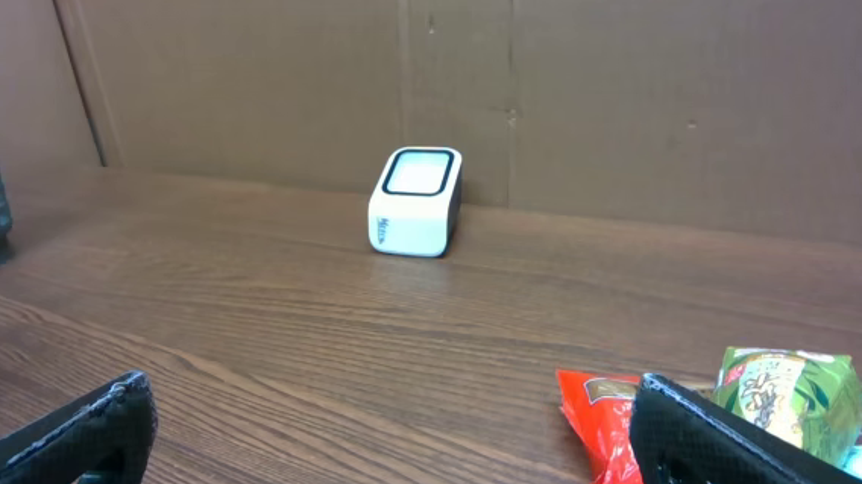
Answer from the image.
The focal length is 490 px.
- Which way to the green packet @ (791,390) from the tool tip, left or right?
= right
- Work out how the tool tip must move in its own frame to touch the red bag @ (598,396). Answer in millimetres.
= right: 122, down: 143 and forward: 148
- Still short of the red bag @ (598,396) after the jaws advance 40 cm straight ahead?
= No
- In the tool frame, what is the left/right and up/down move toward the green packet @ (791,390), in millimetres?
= right: 177 and down: 87
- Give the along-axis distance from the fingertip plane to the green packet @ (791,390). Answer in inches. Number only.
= 3.7
